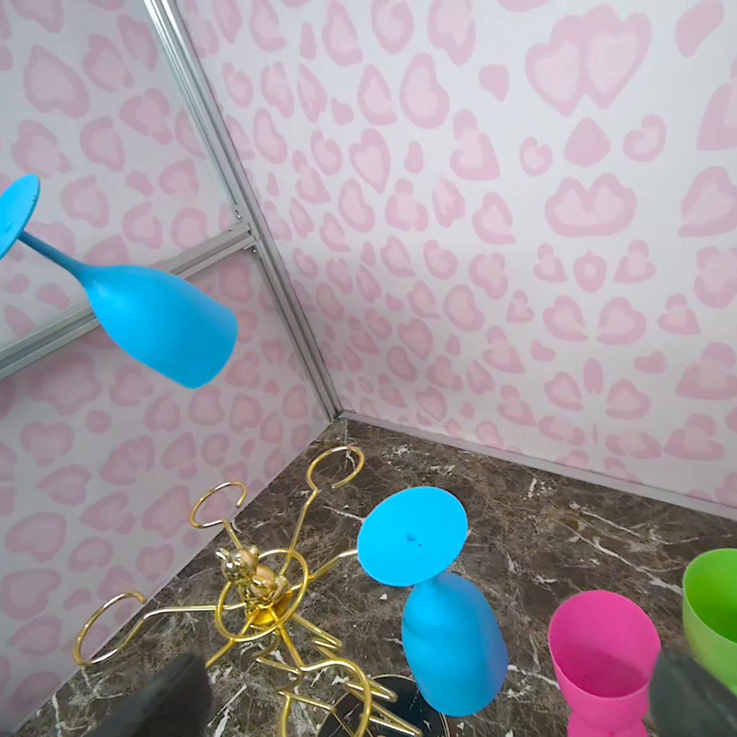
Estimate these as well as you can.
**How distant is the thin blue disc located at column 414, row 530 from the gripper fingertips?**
22 cm

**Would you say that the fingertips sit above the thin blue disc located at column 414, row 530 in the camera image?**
no

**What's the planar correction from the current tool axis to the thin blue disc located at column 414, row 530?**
left 1 cm; down 12 cm

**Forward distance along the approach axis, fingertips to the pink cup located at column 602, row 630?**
21 cm

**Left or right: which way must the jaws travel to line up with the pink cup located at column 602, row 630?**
right

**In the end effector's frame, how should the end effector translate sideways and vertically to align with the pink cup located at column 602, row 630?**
right 16 cm; down 25 cm

